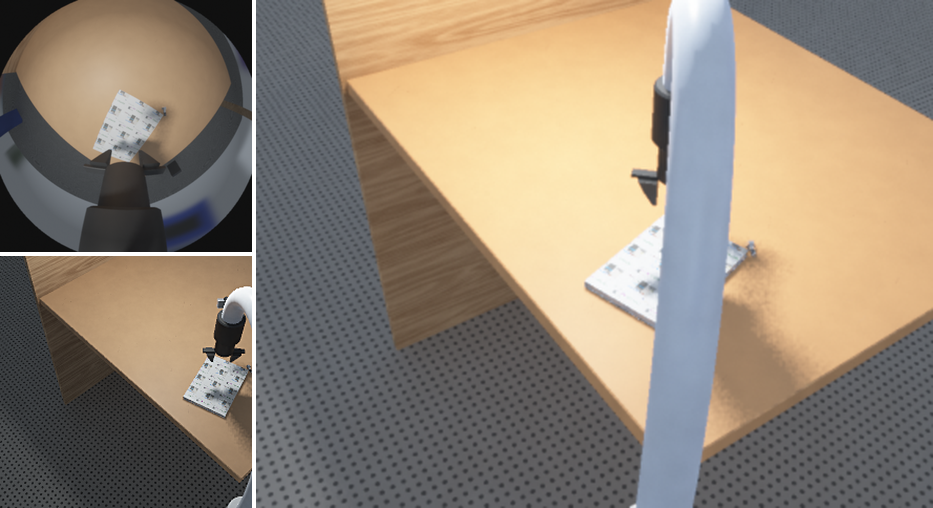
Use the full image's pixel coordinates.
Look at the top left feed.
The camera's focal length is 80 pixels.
gripper line to the book at <126, 127>, vertical (wrist cam) (centimetres; count up as positive): +0.8
hand lateral shift for the book at <126, 127> (centimetres; count right as positive): +0.3
